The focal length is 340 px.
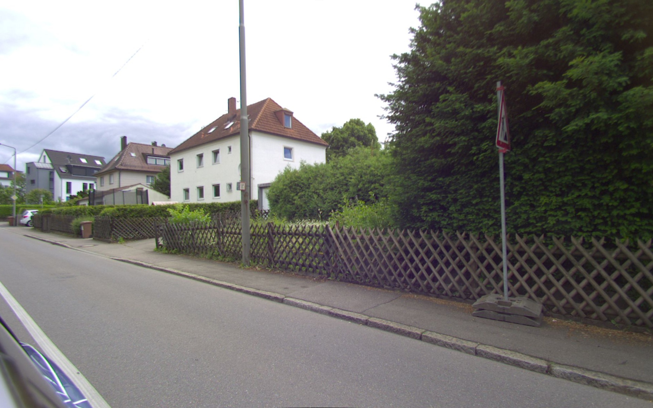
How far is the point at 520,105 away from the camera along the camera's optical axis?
4.49m

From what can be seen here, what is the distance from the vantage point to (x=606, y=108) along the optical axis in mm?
3854

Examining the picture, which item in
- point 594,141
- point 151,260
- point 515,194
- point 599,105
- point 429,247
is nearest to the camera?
point 599,105

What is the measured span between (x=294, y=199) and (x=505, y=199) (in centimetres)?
910

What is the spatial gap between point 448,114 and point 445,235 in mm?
1858

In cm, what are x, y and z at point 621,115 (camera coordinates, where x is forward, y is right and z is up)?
(372, 329, 93)

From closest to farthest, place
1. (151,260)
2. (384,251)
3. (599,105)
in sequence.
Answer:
(599,105)
(384,251)
(151,260)

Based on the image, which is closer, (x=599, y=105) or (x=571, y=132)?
(x=599, y=105)

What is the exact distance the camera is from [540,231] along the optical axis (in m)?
4.80

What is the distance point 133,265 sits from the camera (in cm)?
976

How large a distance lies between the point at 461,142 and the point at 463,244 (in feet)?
4.98

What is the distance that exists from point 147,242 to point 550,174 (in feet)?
50.9

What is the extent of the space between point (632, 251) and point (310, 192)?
9820 mm

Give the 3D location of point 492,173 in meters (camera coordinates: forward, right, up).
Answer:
(4.94, 2.49, 0.41)

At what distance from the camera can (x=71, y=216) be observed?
69.0ft

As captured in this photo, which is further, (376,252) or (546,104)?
(376,252)

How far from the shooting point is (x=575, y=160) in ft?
13.8

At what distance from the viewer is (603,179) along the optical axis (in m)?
4.15

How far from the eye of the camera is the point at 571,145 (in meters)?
4.20

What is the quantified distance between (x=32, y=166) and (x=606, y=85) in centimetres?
8601

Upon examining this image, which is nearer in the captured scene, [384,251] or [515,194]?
[515,194]

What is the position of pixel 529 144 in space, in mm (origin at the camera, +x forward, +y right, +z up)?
(4576, 2798, 761)

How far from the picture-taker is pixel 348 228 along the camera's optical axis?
801cm
